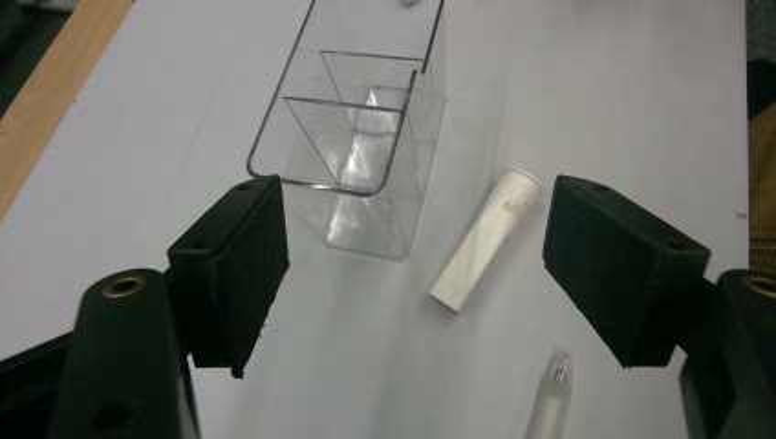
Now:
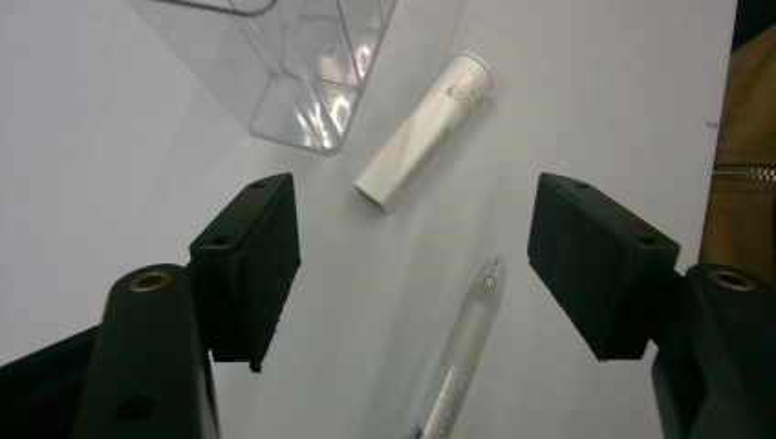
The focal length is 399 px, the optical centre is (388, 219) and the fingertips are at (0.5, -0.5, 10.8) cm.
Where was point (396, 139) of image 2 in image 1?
[462, 251]
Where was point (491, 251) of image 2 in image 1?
[557, 345]
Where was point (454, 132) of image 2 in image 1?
[509, 234]
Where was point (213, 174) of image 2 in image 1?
[294, 282]
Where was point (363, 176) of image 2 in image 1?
[437, 286]
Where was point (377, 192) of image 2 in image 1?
[452, 300]
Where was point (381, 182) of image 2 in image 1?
[454, 291]
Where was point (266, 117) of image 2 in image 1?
[338, 228]
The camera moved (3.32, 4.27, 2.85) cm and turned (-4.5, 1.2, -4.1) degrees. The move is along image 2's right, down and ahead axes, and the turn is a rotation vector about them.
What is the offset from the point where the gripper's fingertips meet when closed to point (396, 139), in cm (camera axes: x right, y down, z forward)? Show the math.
Match in image 1: (462, 251)
Lens distortion: small
Corrected for the turn = (462, 251) rotated by (4.5, -1.2, 4.1) degrees = (452, 224)
Parallax in y = 224 - 139 = 85 px
Pixels from centre = 224 - 219 = 5 px
Depth = (focal length · move down - pixels from centre · move ahead) / parallax = (399 · 4.27 - 5 · 2.85) / 85 = (1703.73 - 14.25) / 85 = 1689.48 / 85 = 19.9 cm
Right of the camera = (x - centre x) · depth / focal length = (396 - 388) · 19.9 / 399 = 0.4 cm
Down from the camera = (y - centre y) · depth / focal length = (139 - 219) · 19.9 / 399 = -4.0 cm
From the fingertips = (right, down, depth) - fingertips = (0.4, -4.0, 19.9) - (0.5, -0.5, 10.8) = (-0.1, -3.5, 9.1) cm
Between the fingers? no
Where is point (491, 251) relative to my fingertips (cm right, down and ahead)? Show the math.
Match in image 1: (557, 345)
Lens distortion: small
Corrected for the turn = (557, 345) rotated by (4.5, -1.2, 4.1) degrees = (536, 321)
Parallax in y = 321 - 251 = 70 px
Pixels from centre = 321 - 219 = 102 px
Depth = (focal length · move down - pixels from centre · move ahead) / parallax = (399 · 4.27 - 102 · 2.85) / 70 = (1703.73 - 290.7) / 70 = 1413.03 / 70 = 20.2 cm
Right of the camera = (x - centre x) · depth / focal length = (491 - 388) · 20.2 / 399 = 5.2 cm
Down from the camera = (y - centre y) · depth / focal length = (251 - 219) · 20.2 / 399 = 1.6 cm
From the fingertips = (right, down, depth) - fingertips = (5.2, 1.6, 20.2) - (0.5, -0.5, 10.8) = (4.7, 2.1, 9.4) cm
Between the fingers? no
